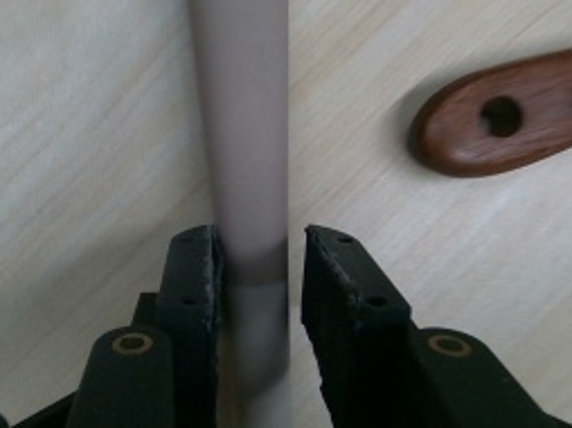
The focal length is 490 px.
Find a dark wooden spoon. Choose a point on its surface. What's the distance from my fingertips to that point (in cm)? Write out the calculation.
Where the fingertips would meet: at (260, 269), depth: about 11.4 cm
Dark wooden spoon: at (532, 107), depth: about 10.7 cm
Ahead = object depth - fingertip depth = 10.7 - 11.4 = -0.7 cm
Right of the fingertips: about 6.0 cm
Down from the fingertips: about -3.6 cm
Total distance = sqrt(ahead^2 + right^2 + down^2) = sqrt((-0.7)^2 + 6.0^2 + (-3.6)^2) = 7.0 cm
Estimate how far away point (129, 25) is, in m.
0.114
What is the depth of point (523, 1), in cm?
12.0
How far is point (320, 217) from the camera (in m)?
0.119
